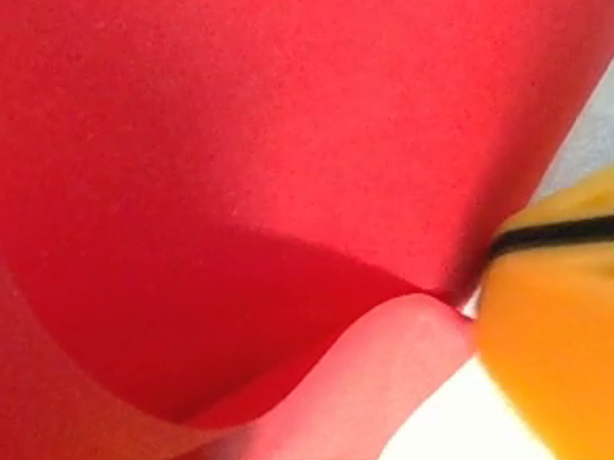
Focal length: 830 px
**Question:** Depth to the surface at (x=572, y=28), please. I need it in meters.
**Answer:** 0.101m

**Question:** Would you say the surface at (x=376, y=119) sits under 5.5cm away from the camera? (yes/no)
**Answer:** no

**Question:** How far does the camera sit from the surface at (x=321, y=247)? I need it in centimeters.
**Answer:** 8.4cm

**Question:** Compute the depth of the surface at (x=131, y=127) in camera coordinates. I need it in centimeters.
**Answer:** 6.0cm

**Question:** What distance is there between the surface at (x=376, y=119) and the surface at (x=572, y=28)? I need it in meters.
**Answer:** 0.035m

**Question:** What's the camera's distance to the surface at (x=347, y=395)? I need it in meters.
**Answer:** 0.100m

